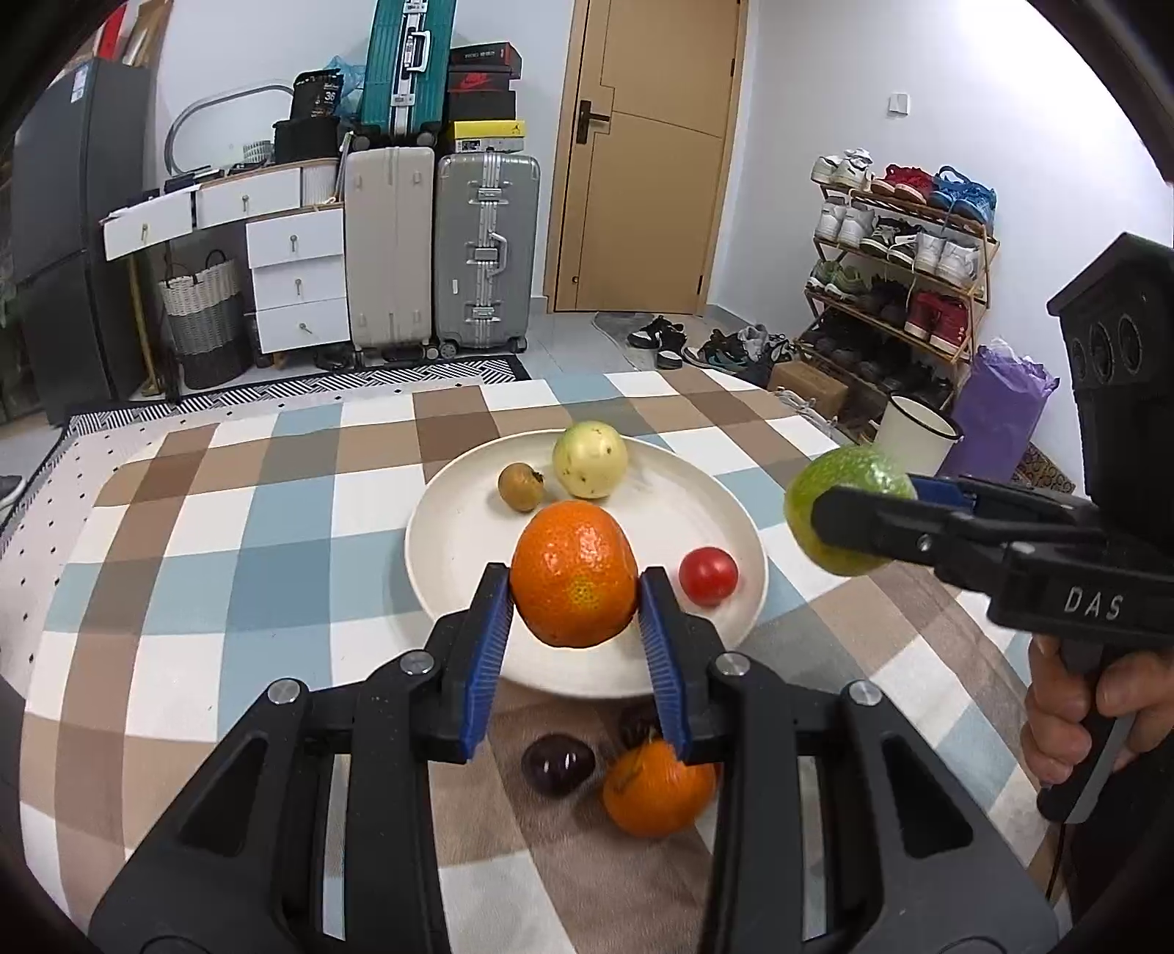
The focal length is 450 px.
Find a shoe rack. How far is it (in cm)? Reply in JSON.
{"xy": [895, 279], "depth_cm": 153.5}
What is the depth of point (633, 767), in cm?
17.0
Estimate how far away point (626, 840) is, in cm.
16.8
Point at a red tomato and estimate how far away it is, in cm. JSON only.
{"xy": [706, 574], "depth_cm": 28.4}
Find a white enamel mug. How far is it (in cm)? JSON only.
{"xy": [917, 434], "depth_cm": 121.7}
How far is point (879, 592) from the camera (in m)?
0.321
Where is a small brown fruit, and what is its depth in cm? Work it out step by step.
Position in the image: (519, 486)
Edge pixels: (521, 462), (521, 512)
Apparent size = 512 - 462 = 50 px
True size ≈ 3.9 cm
Distance from the camera = focal length * true size / apparent size = 450 * 3.9 / 50 = 35.1 cm
